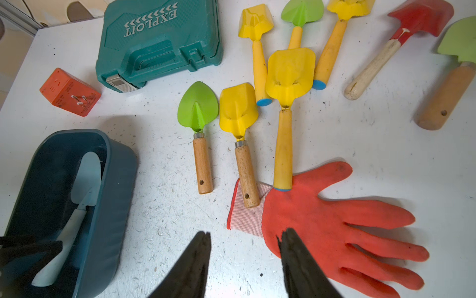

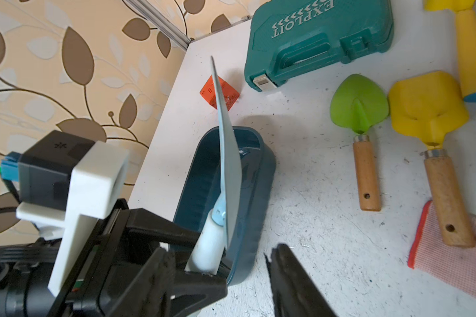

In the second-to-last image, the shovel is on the left.
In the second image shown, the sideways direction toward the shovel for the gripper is right.
